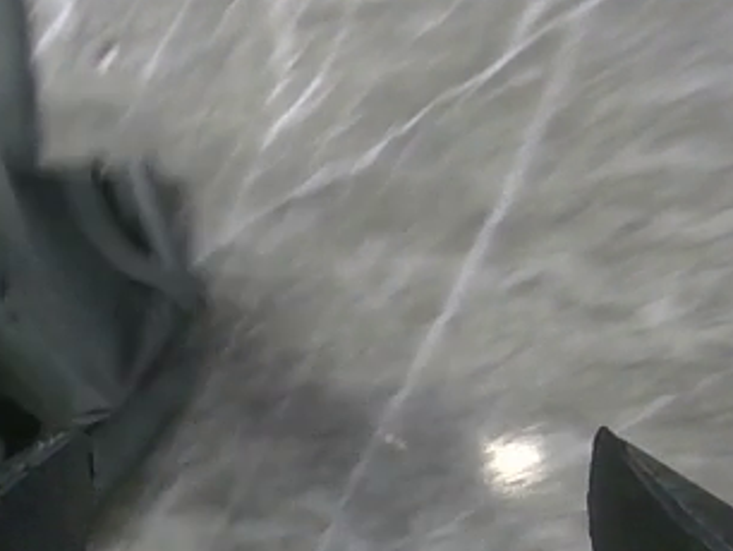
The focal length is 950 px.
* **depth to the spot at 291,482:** 34 cm
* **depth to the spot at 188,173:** 41 cm
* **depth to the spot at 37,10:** 48 cm
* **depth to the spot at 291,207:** 38 cm
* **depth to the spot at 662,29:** 35 cm
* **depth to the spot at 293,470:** 34 cm
